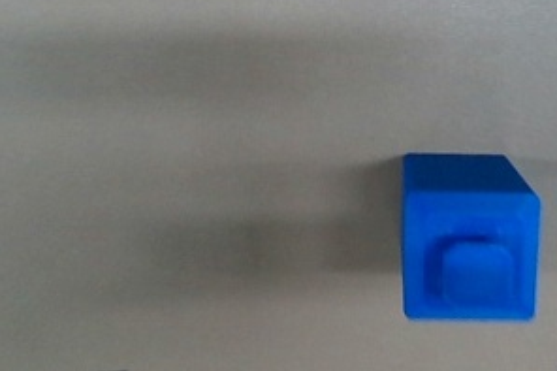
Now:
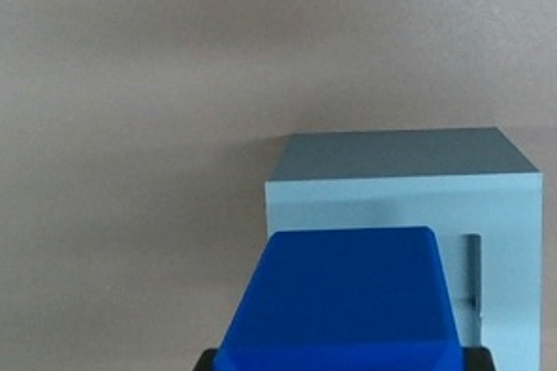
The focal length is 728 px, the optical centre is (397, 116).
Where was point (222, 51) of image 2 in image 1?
out of view
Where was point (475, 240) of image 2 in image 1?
out of view
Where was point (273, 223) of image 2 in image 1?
out of view
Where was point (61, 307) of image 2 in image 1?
[513, 115]
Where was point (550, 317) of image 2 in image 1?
out of view
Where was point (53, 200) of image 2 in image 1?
out of view
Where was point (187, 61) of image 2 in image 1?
out of view
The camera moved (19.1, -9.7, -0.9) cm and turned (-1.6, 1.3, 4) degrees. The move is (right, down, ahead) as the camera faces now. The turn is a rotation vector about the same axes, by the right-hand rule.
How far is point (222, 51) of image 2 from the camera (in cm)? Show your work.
In image 1: out of view, so can't triangulate
Depth ≈ 30.4 cm
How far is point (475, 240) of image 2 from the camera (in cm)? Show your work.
In image 1: out of view, so can't triangulate
Depth ≈ 24.6 cm
